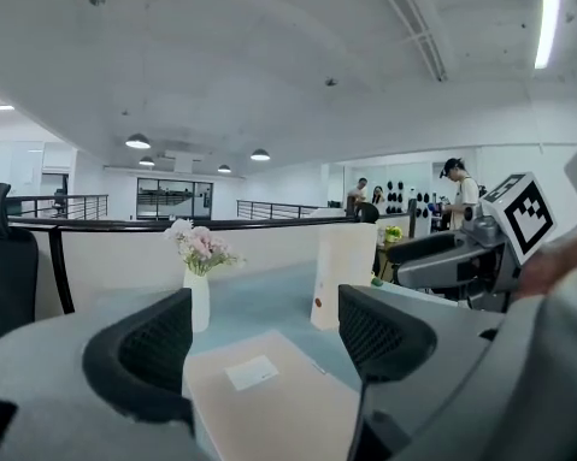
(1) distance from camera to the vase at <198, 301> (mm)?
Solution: About 431 mm
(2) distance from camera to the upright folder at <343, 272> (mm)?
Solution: About 542 mm
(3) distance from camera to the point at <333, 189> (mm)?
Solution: About 5378 mm
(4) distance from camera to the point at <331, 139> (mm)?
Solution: About 4072 mm
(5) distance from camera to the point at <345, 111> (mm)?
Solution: About 3628 mm
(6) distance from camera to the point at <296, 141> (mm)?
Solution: About 4847 mm
